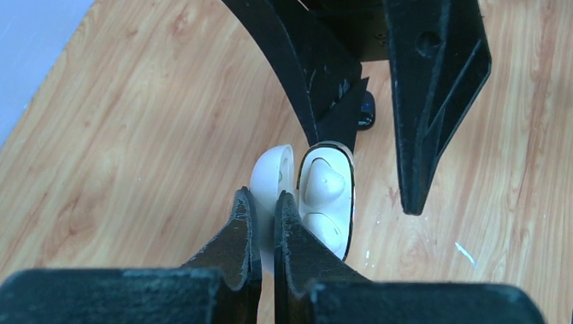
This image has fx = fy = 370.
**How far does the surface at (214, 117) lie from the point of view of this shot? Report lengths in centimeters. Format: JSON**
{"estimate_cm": 48.0}

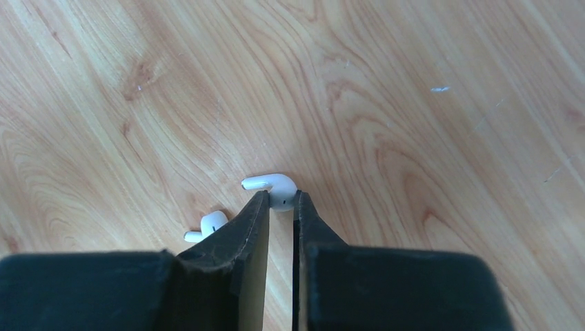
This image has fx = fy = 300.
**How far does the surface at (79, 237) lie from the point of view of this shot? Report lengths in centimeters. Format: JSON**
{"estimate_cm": 20.1}

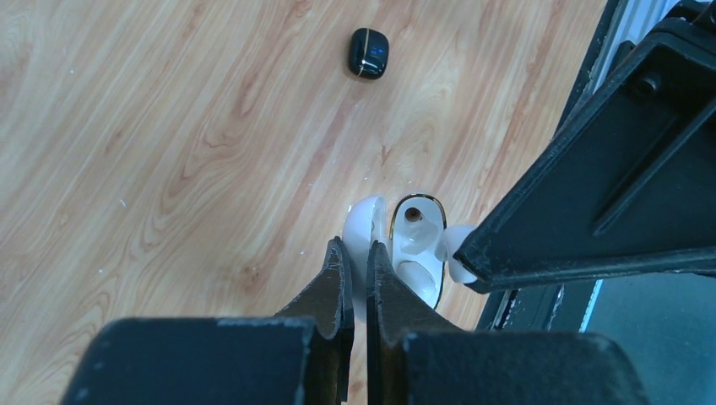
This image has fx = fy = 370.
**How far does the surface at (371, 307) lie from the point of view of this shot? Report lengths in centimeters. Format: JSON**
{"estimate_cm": 8.5}

